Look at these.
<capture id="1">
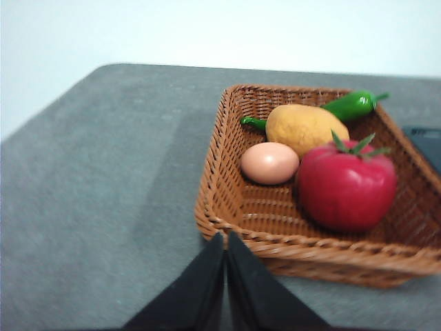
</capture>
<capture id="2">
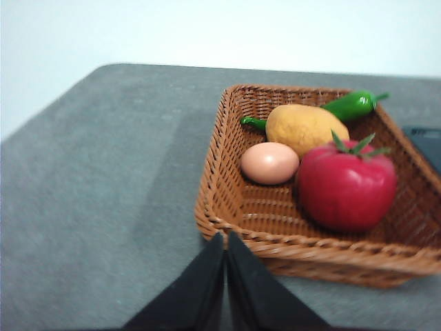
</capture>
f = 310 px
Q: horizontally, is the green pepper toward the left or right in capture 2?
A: right
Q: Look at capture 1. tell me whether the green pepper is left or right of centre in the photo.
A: right
